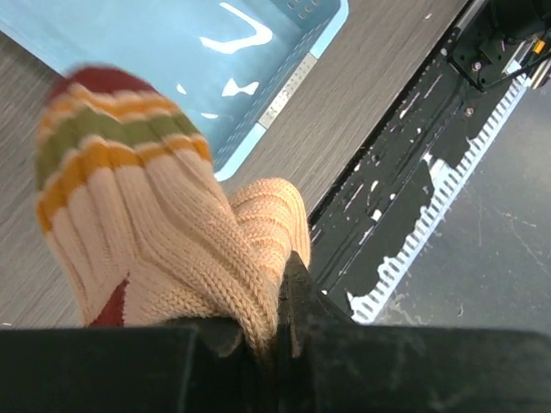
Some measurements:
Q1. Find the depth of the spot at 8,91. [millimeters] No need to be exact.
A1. ~379 mm.

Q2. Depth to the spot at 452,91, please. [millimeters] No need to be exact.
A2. ~523 mm.

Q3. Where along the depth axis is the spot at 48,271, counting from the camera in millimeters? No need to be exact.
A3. ~394 mm.

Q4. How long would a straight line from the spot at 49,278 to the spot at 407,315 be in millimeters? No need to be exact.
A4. ~386 mm.

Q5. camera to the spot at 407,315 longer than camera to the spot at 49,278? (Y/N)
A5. Y.

